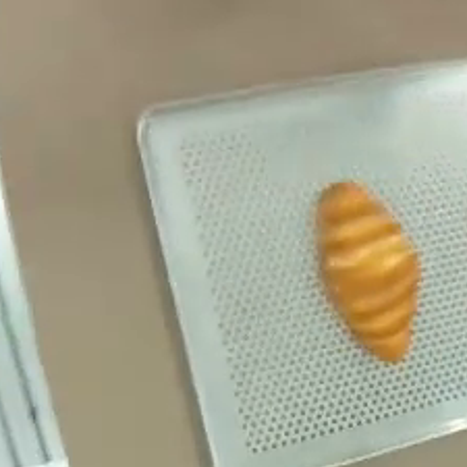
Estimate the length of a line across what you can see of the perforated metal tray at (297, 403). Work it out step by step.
Real size ≈ 30.7 cm
Edges: (359, 76), (436, 437)
Size in pixels = √((436 − 359)² + (437 − 76)²) = 369 px
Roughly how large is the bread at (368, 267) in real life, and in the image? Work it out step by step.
Real size ≈ 13.0 cm
Edges: (361, 187), (377, 355)
Size in pixels = √((377 − 361)² + (355 − 187)²) = 169 px
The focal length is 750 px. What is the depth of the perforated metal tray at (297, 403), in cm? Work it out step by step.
Depth = focal length × real size ÷ size in pixels = 750 × 30.7 ÷ 369 = 62.4 cm
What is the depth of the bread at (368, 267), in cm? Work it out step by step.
Depth = focal length × real size ÷ size in pixels = 750 × 13.0 ÷ 169 = 57.7 cm
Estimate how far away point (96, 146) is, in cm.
54.6
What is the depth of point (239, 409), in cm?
58.8
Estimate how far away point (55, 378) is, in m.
0.553
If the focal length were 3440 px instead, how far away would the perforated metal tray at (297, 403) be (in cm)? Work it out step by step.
Depth = focal length × real size ÷ size in pixels = 3440 × 30.7 ÷ 369 = 286.2 cm
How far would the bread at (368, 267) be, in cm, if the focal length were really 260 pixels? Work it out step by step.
Depth = focal length × real size ÷ size in pixels = 260 × 13.0 ÷ 169 = 20.0 cm
